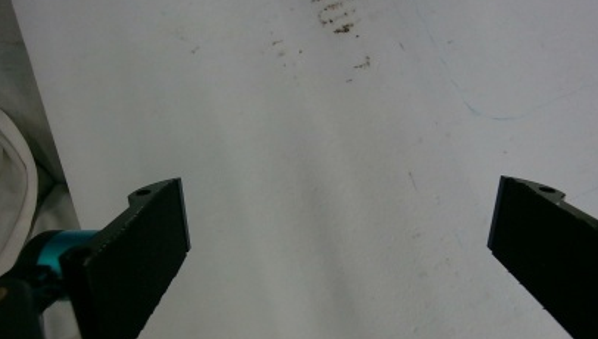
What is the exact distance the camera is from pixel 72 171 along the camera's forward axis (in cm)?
23.7

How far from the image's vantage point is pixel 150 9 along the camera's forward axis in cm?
25.6

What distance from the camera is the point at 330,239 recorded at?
0.755 feet

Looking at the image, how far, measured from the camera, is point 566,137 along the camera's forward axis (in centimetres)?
24.2

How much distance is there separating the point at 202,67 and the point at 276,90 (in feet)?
0.199

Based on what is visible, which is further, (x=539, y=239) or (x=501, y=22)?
(x=501, y=22)

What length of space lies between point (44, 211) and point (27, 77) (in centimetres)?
15.5

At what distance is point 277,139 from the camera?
24.1 cm

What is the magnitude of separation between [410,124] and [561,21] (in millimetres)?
156

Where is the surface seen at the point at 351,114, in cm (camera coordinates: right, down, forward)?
(4.0, -4.2, 24.4)

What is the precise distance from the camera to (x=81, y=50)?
251mm

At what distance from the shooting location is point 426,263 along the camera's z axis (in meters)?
0.228

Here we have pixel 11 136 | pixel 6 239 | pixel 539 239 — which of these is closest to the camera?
pixel 539 239

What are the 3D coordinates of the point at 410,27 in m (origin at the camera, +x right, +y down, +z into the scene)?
(0.089, -0.114, 0.255)

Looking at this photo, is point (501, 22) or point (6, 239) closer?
point (501, 22)

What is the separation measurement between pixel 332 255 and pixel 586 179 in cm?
20.1

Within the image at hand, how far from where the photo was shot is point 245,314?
0.223 meters

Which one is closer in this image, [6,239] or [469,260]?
[469,260]

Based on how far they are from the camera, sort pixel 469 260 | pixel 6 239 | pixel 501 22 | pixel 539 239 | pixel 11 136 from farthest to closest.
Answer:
pixel 11 136 > pixel 6 239 > pixel 501 22 > pixel 469 260 > pixel 539 239

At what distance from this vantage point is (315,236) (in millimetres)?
230

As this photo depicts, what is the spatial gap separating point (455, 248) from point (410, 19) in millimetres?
181

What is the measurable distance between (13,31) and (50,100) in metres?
0.220

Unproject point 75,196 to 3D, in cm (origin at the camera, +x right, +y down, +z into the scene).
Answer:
(-16.3, 2.0, 23.4)
